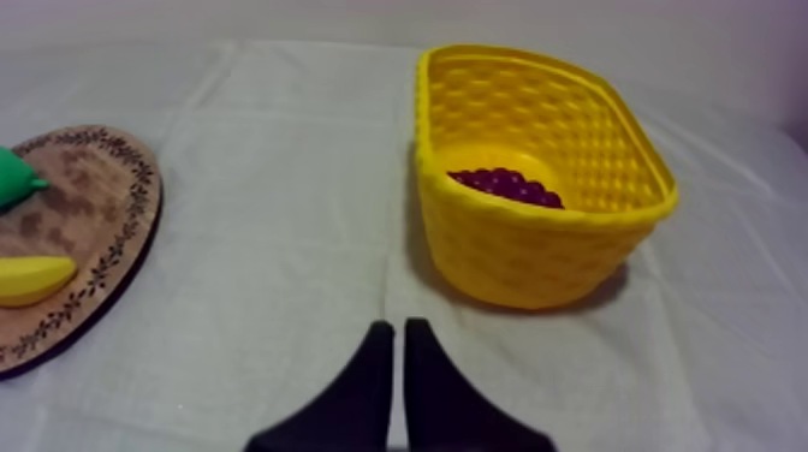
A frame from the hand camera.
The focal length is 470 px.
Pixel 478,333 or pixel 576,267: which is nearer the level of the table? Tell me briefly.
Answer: Pixel 478,333 is lower.
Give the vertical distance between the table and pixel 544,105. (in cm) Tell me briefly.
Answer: Its height is 5.5 cm.
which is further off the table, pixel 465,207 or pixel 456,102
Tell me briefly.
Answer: Pixel 465,207 is higher.
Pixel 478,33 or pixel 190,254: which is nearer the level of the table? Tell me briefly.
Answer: Pixel 190,254 is lower.
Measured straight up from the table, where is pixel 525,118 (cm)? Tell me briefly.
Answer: Its height is 3.7 cm.
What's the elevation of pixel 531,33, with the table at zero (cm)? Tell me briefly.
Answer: It's 3.9 cm up.
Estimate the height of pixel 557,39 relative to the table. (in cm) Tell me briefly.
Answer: It's 3.7 cm up.
